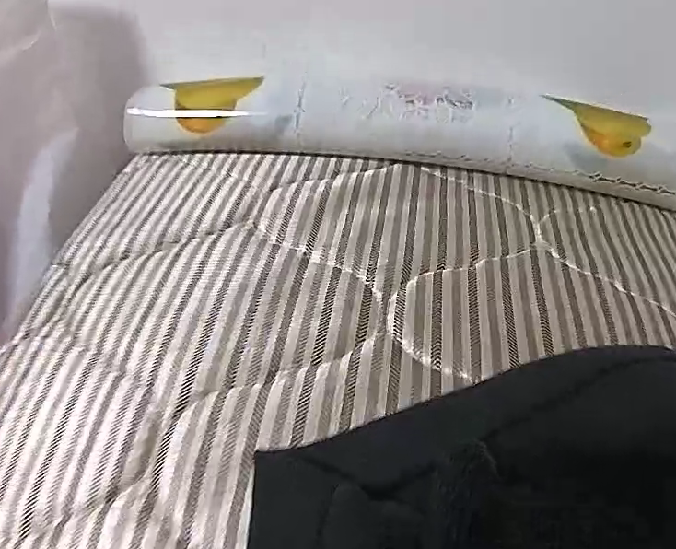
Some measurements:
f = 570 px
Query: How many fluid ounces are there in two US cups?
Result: Two US cups hold 16 US fluid ounces.
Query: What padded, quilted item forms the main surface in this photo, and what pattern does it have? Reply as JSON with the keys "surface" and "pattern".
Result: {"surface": "mattress", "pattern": "stripes"}
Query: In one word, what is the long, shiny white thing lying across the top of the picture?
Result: Roll
Query: depth from camera for pixel column 89, row 473
Result: 17.6 cm
Query: What's the depth to the striped mattress at column 273, row 300?
Result: 23.9 cm
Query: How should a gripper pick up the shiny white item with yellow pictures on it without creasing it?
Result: Grip it gently around its middle and lift it level, without squeezing hard.
Query: How far apart, point to point, are the striped mattress at column 273, row 300 and pixel column 452, row 415?
Result: 9.8 cm
Query: Work out how far pixel column 452, row 415 is from the camera's viewpoint.
Result: 17.3 cm
